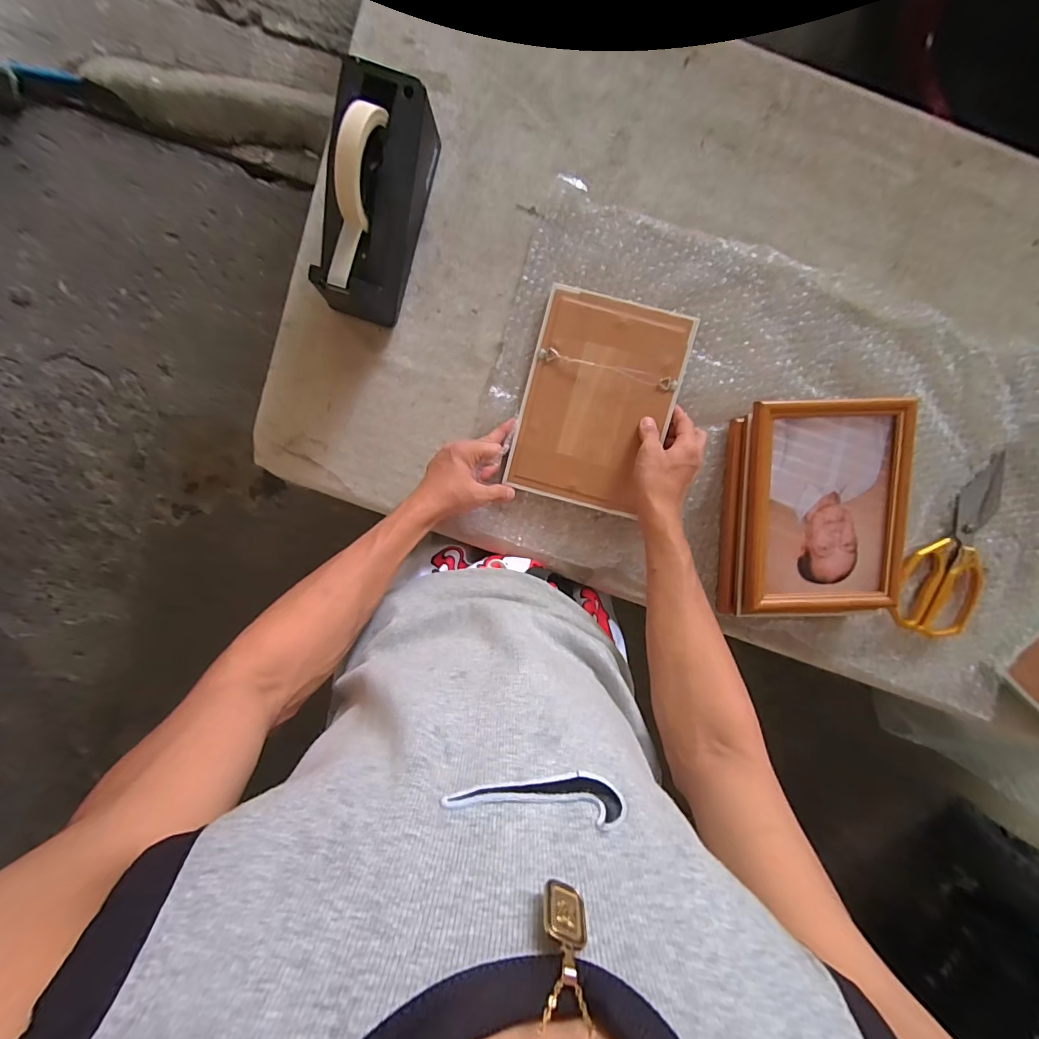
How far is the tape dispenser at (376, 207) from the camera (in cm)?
45.5
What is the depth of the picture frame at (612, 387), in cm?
52.6
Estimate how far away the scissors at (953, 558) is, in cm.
53.9
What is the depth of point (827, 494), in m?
0.495
